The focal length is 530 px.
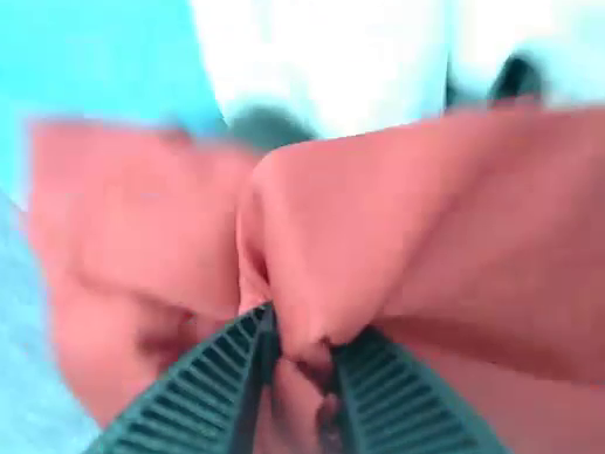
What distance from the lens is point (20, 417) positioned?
234 millimetres

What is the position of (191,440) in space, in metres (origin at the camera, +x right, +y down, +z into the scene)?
(-0.018, 0.034, 0.085)

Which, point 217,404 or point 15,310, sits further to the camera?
point 15,310

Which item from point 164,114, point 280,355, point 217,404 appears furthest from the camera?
point 164,114

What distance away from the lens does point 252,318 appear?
12.4 centimetres

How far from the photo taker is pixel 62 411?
231 millimetres

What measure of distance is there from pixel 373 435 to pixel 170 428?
3.3 centimetres

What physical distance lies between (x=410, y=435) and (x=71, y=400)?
0.191 meters

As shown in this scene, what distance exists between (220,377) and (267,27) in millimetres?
134

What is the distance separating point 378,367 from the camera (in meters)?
0.106

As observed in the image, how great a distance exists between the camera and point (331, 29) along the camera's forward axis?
0.611 feet

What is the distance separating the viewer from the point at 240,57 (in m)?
0.189

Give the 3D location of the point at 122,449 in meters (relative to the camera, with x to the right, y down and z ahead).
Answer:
(-0.028, 0.034, 0.082)

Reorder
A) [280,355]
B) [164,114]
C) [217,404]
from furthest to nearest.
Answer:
[164,114]
[280,355]
[217,404]

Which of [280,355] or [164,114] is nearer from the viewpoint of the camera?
[280,355]

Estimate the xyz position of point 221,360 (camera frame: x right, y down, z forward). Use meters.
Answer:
(-0.016, 0.027, 0.107)

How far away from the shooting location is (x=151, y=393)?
95 millimetres

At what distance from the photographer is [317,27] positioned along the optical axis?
0.613 ft

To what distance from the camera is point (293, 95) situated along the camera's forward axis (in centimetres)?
19.0

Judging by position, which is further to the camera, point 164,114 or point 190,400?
point 164,114

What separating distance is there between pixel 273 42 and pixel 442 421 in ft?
0.480

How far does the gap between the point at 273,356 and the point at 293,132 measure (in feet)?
0.305
